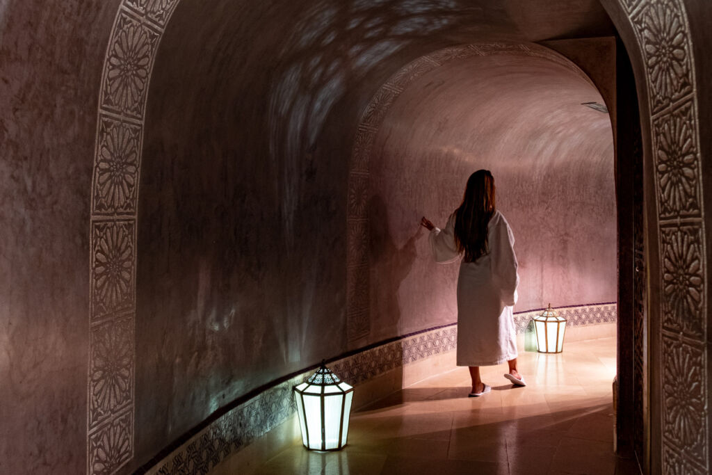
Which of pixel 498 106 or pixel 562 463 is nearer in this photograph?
pixel 562 463

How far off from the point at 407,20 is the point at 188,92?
191cm

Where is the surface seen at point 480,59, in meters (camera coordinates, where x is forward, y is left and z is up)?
(5.70, -0.98, 1.40)

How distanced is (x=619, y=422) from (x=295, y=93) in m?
2.81

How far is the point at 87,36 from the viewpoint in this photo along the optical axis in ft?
7.73

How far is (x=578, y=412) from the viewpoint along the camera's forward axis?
548 centimetres

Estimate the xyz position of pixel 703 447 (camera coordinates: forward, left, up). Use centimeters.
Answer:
(207, -99, -60)

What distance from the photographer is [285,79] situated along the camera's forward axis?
4297 mm

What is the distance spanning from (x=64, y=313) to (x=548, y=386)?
4.93 meters

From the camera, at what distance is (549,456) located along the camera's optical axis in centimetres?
445

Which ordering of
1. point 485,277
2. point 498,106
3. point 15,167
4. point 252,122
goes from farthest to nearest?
point 498,106
point 485,277
point 252,122
point 15,167

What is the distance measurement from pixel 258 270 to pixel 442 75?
262 cm

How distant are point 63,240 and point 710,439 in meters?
2.05

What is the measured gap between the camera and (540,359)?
7773mm

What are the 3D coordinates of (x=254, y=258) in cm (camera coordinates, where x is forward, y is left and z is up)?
(423, 59, -12)

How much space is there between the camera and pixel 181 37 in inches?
119

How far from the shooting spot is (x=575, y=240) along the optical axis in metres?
9.17

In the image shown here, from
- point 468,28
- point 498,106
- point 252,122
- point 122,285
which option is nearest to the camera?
point 122,285

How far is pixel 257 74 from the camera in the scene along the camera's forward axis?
3.94m

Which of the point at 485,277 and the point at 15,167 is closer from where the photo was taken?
the point at 15,167

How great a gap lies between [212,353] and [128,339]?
0.90m

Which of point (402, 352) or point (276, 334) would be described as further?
point (402, 352)

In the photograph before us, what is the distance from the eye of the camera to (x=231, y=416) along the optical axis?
391cm
